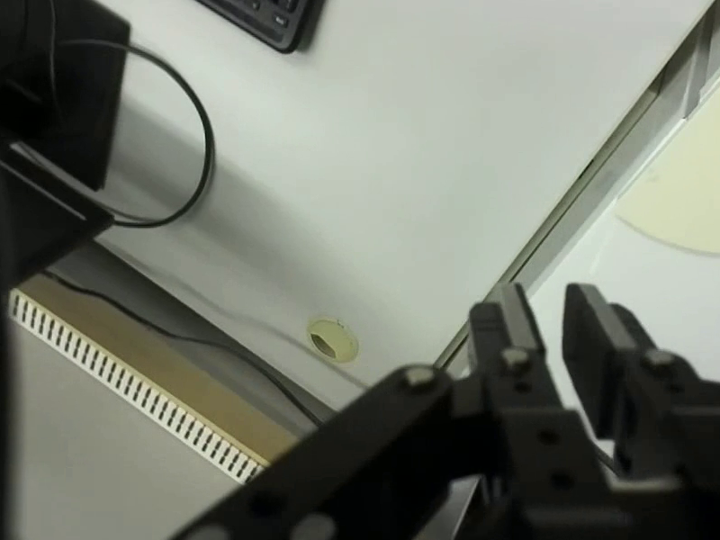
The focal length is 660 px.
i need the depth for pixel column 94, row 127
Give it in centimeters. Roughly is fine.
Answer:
83 cm
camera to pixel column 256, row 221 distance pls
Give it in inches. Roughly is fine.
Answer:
31 in
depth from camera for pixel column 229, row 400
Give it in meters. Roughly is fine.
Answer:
0.83 m
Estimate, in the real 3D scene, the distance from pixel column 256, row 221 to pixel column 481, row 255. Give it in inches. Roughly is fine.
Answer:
11 in
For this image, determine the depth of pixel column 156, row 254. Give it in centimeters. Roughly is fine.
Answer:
90 cm
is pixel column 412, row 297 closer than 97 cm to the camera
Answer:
yes
